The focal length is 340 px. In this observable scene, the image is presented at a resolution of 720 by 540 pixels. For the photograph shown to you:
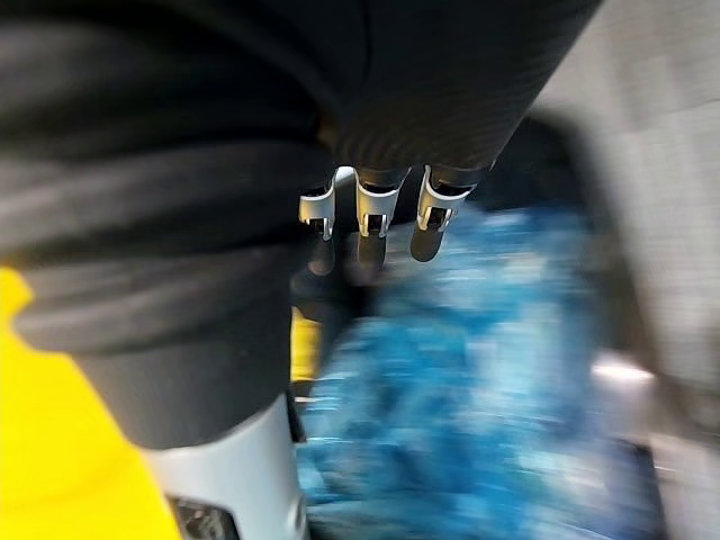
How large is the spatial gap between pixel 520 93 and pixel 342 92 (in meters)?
0.035

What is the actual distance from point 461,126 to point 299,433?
0.248 feet

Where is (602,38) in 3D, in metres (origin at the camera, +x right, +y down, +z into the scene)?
(0.435, -0.424, 0.584)

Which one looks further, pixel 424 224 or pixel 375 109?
pixel 424 224

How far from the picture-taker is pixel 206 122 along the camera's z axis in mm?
47

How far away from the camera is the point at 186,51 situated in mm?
43

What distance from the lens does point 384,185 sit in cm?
12.0

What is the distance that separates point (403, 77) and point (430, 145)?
20 millimetres

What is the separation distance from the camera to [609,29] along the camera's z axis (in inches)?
22.89

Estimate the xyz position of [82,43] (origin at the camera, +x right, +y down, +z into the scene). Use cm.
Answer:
(-3.1, -2.8, 3.9)

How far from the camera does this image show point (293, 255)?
0.202ft

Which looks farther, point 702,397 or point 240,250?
point 702,397

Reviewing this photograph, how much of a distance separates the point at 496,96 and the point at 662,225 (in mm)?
572

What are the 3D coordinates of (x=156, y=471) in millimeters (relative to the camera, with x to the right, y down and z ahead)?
(-36, 35, 64)

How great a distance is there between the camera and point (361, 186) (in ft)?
0.424

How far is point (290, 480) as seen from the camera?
75mm

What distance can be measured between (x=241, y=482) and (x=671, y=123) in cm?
70.5

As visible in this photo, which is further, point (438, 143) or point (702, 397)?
point (702, 397)

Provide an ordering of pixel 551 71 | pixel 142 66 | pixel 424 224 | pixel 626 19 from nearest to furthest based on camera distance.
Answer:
pixel 142 66 → pixel 551 71 → pixel 424 224 → pixel 626 19

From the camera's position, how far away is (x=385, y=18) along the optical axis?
0.156 feet

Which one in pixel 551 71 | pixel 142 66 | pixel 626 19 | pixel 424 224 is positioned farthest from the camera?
pixel 626 19

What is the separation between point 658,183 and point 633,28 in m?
0.293

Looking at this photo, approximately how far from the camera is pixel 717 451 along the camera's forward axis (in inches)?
14.65
